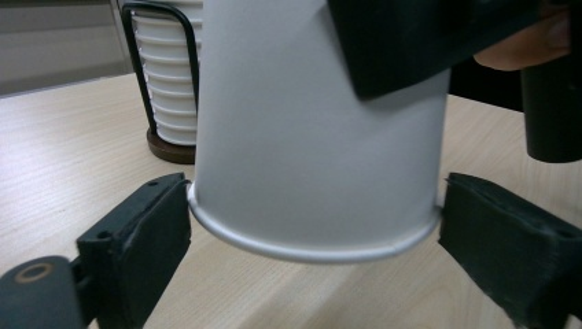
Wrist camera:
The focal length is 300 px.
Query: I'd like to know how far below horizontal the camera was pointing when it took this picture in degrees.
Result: 34
